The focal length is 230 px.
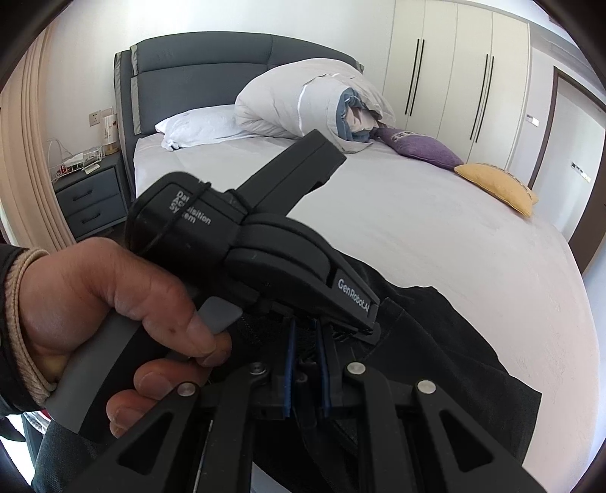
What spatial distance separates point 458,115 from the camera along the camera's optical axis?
5.321 ft

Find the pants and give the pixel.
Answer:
[455,360]

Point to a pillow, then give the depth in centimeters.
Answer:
(197, 127), 83.5 centimeters

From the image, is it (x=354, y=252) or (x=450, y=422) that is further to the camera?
(x=354, y=252)

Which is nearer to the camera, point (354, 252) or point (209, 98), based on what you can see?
point (354, 252)

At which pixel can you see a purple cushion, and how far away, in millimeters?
(420, 146), 872 millimeters

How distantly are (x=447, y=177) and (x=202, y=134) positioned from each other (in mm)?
1045

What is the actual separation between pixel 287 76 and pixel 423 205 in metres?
0.71

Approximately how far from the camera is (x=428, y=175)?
72.1 cm

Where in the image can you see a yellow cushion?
(496, 186)

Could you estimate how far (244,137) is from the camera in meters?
0.88

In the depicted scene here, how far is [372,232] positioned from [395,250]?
58 millimetres

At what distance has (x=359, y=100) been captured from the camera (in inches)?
28.75

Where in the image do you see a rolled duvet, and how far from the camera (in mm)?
[311,102], 648 mm

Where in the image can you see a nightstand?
(91,193)

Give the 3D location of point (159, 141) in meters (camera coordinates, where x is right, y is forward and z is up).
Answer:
(-0.671, 0.834, 0.569)

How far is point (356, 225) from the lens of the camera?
0.42 metres

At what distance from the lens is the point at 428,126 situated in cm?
194.3

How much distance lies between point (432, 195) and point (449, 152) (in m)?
0.51

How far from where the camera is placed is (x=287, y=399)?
0.07 m

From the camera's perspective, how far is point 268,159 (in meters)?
0.66

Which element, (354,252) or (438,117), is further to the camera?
(438,117)

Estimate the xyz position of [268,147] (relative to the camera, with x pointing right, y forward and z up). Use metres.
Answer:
(-0.121, 0.771, 0.421)
